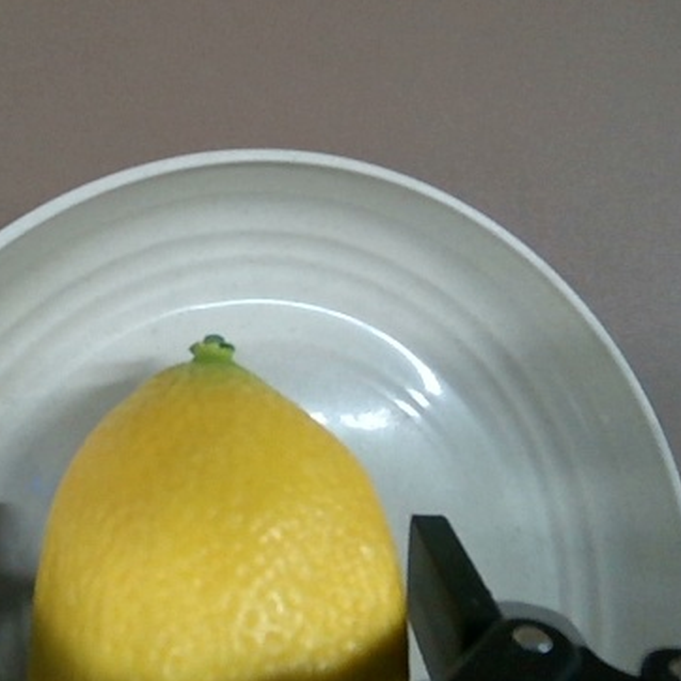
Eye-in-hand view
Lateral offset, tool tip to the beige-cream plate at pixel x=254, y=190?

Right 1.3 cm

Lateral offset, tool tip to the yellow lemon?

Right 0.8 cm

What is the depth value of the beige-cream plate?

16.2 cm

